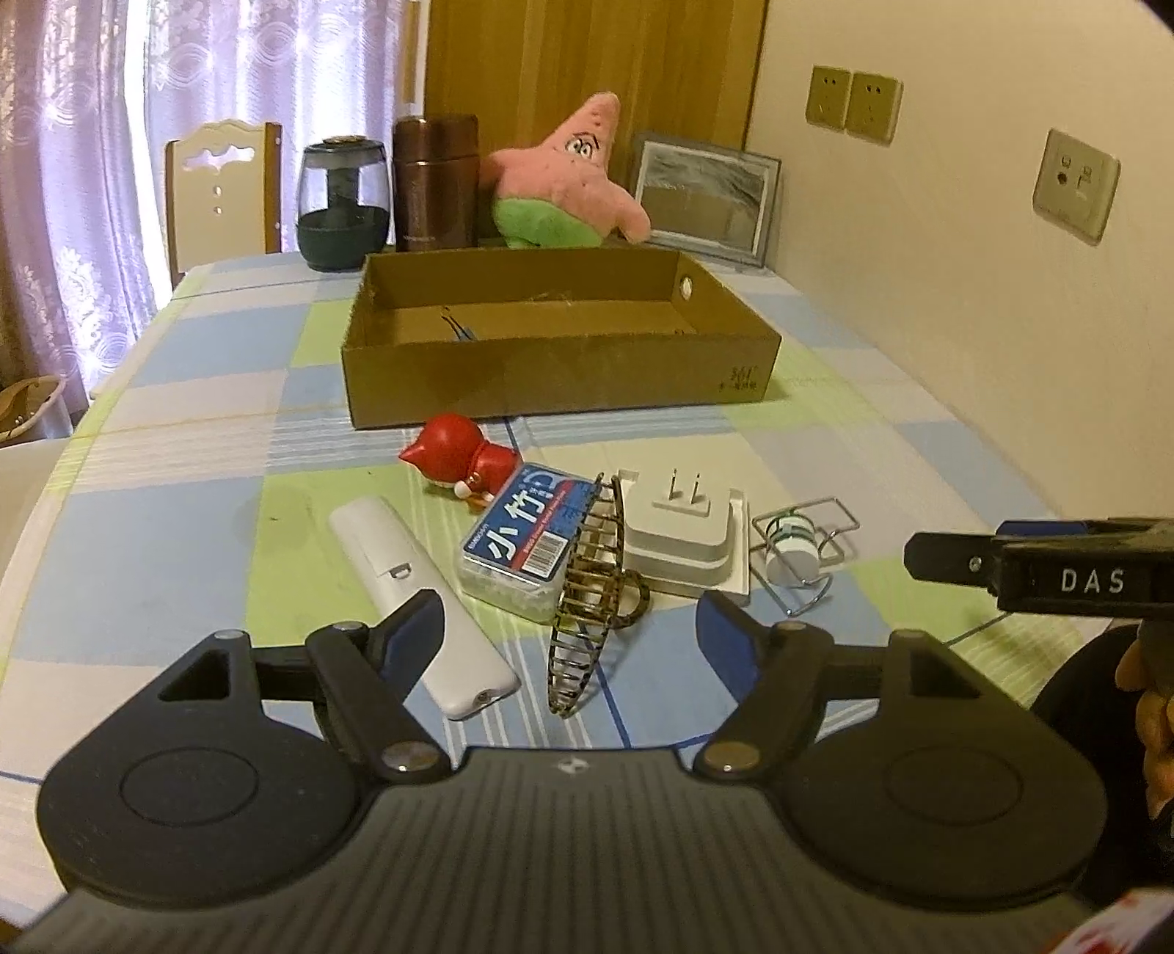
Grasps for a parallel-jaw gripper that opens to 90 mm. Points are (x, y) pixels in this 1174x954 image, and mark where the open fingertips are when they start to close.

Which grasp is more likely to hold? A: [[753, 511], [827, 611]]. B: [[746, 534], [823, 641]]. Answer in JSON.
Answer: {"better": "A", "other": "blocked"}

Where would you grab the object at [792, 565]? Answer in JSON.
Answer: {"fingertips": [[736, 534], [836, 589]]}

